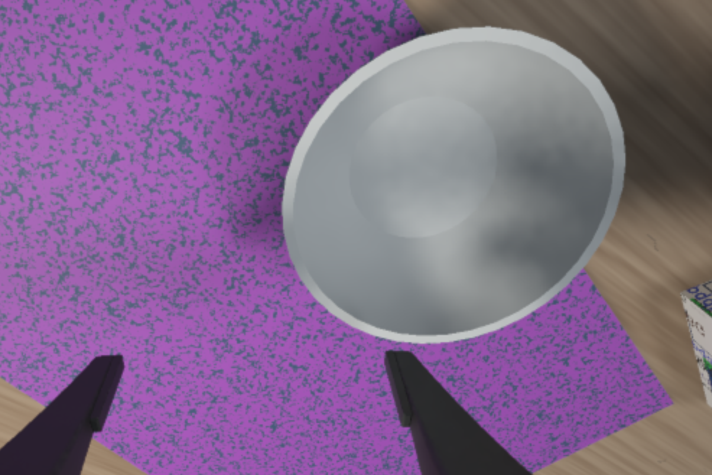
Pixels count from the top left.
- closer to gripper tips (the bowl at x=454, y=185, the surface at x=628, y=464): The bowl
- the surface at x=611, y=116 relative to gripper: 92 millimetres right, then 64 millimetres up, then 17 millimetres forward
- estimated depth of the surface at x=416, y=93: 157 millimetres
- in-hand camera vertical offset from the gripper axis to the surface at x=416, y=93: 64 millimetres up
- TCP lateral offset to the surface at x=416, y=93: 49 millimetres right
